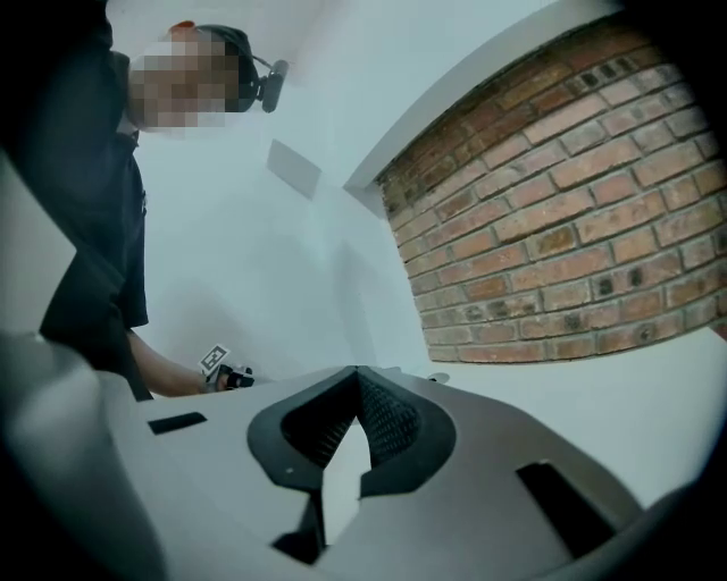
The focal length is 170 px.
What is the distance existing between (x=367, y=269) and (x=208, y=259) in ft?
1.560

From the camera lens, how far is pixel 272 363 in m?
0.429

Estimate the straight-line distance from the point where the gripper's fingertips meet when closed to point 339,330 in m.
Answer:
0.463

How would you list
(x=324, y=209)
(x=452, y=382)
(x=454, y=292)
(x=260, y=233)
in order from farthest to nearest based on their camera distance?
(x=324, y=209), (x=260, y=233), (x=454, y=292), (x=452, y=382)

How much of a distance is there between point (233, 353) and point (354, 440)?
1.217 feet

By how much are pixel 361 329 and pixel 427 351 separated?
0.251 meters

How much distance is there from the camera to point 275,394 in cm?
6.8

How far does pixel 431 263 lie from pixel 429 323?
192 mm

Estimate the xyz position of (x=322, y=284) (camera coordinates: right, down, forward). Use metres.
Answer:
(-0.135, -0.006, 0.569)

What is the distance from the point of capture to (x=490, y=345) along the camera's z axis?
1.233ft

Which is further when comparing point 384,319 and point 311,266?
point 311,266

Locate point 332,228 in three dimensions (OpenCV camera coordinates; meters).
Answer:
(-0.096, -0.186, 0.534)

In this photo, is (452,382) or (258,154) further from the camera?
(258,154)

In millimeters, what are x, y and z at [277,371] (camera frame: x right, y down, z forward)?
(-240, 244, 432)

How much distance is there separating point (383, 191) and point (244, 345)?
67.8 centimetres

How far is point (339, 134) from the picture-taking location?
48.1cm

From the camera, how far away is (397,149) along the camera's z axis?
42.3 centimetres

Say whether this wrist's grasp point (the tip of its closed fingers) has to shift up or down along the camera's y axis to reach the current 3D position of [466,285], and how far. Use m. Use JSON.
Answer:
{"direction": "up", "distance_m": 0.055}

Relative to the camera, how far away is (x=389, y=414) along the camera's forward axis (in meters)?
0.073

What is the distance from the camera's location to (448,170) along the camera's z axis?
0.388 meters

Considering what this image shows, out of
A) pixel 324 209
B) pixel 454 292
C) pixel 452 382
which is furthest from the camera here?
pixel 324 209

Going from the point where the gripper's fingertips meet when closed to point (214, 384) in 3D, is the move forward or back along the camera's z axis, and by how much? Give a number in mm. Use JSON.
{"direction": "forward", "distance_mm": 122}

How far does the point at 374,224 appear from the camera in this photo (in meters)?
0.572

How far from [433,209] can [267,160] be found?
0.626 m

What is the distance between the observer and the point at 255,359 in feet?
1.339

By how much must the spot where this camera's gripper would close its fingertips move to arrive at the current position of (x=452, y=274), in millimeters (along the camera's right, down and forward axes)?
(257, -86, 335)
